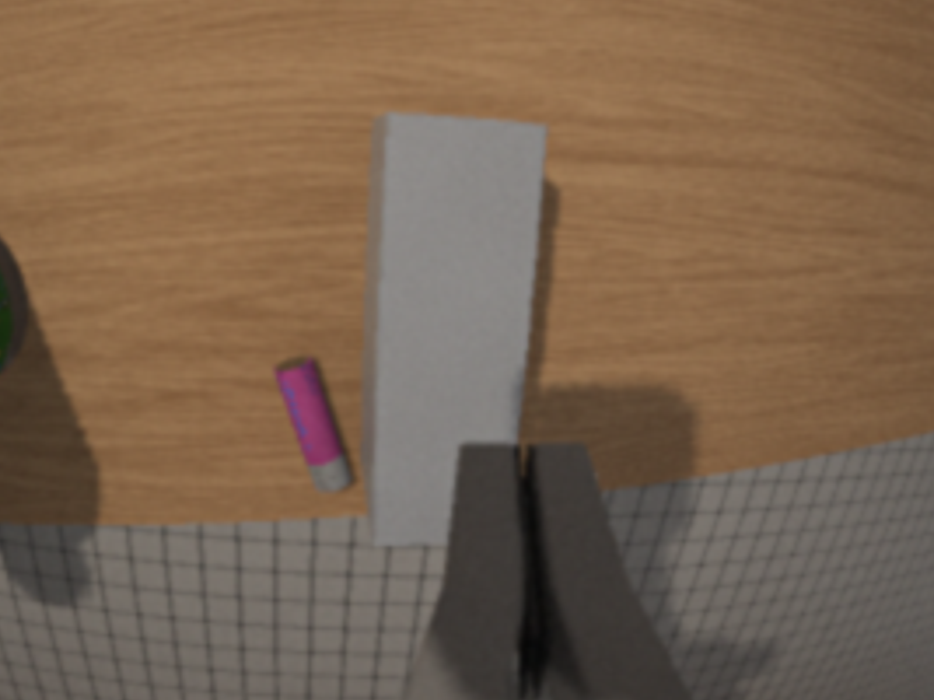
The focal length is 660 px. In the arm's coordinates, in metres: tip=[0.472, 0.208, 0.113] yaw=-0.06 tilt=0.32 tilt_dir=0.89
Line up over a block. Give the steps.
Block: pixel (442, 306)
Going straight down, the gripper lands at: (439, 341)
Error right in the picture ≈ 0.001 m
Error up in the picture ≈ 0.010 m
Picture right, in the arm's axes = (cos(yaw), sin(yaw)) = (cos(-0.06), sin(-0.06)) = (0.998, -0.060)
Picture up, in the arm's axes = (-sin(yaw), cos(yaw)) = (0.060, 0.998)
Move = error right × picture right + error up × picture up = 0.001 × (0.998, -0.060) + 0.010 × (0.060, 0.998) = (0.002, 0.010) m
Target = tip + move = (0.472, 0.208) + (0.002, 0.010) = (0.474, 0.218) m
Length of the move = √(0.002² + 0.010²) = 0.010 m
Lined up already (within 0.02 m)? 0.010 < 0.02, so yes
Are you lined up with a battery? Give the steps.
Battery: pixel (313, 425)
Going straight down, the gripper lands at: (439, 341)
Error right in the picture ≈ -0.038 m
Error up in the picture ≈ -0.042 m
Picture right, in the arm's axes = (cos(yaw), sin(yaw)) = (cos(-0.06), sin(-0.06)) = (0.998, -0.060)
Picture up, in the arm's axes = (-sin(yaw), cos(yaw)) = (0.060, 0.998)
Move = error right × picture right + error up × picture up = -0.038 × (0.998, -0.060) + (-0.042) × (0.060, 0.998) = (-0.040, -0.040) m
Target = tip + move = (0.472, 0.208) + (-0.040, -0.040) = (0.432, 0.168) m
Length of the move = √((-0.040)² + (-0.040)²) = 0.057 m
Lined up (within 0.02 m)? 0.057 ≥ 0.02, so no
